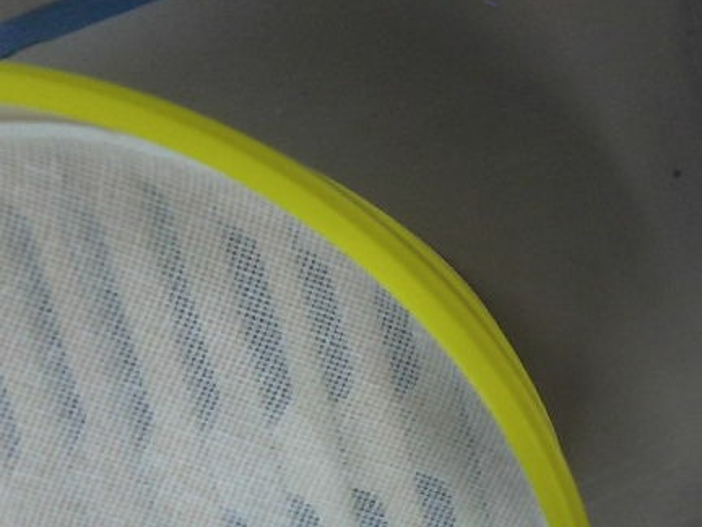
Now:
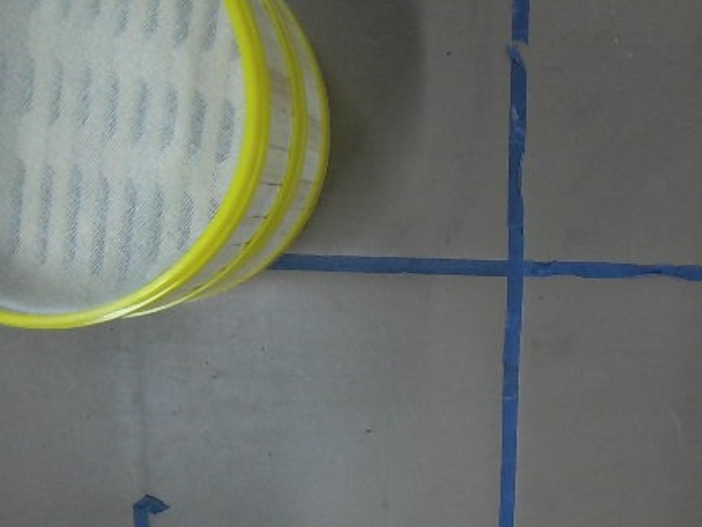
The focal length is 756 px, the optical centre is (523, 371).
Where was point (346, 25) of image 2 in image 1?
[490, 199]
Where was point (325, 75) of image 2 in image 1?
[485, 297]
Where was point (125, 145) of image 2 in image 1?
out of view
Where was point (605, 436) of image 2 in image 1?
out of view
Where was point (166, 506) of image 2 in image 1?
out of view
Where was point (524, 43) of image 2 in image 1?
out of view
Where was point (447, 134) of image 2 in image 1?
out of view
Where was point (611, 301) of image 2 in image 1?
out of view
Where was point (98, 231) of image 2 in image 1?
out of view
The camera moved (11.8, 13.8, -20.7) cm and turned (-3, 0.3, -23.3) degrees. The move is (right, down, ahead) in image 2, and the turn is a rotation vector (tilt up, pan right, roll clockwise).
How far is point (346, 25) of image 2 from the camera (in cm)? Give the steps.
Match in image 1: (490, 199)
Lens distortion: small
With the camera's turn undone = (490, 199) rotated by (3, -0.3, 23.3) degrees = (565, 158)
Shift in x = 565 - 346 = 219 px
Pixels from centre = 565 - 523 = 42 px
Depth = (focal length * move right - pixels from centre * move ahead) / shift = (756 * 11.8 - 42 * (-20.7)) / 219 = (8920.8 - (-869.4)) / 219 = 9790.2 / 219 = 44.7 cm
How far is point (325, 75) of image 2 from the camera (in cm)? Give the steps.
Match in image 1: (485, 297)
Lens distortion: small
With the camera's turn undone = (485, 297) rotated by (3, -0.3, 23.3) degrees = (521, 248)
Shift in x = 521 - 325 = 196 px
Pixels from centre = 521 - 523 = -2 px
Depth = (focal length * move right - pixels from centre * move ahead) / shift = (756 * 11.8 - (-2) * (-20.7)) / 196 = (8920.8 - 41.4) / 196 = 8879.4 / 196 = 45.3 cm
